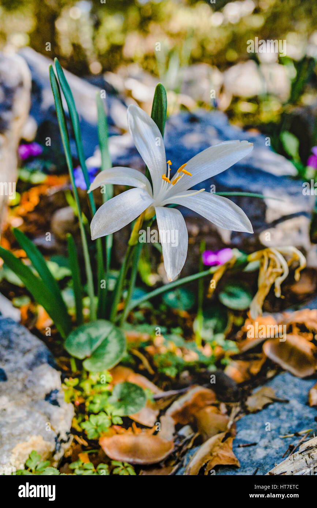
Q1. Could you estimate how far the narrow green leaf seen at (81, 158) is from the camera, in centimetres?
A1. 18.9 centimetres

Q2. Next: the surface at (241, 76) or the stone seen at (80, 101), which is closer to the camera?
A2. the stone seen at (80, 101)

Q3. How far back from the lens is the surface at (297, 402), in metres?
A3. 0.197 metres

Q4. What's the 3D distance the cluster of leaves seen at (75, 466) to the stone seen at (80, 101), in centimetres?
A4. 31.0 centimetres

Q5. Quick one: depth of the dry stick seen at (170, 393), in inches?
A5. 8.1 inches

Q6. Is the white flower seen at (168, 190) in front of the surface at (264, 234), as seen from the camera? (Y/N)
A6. Y

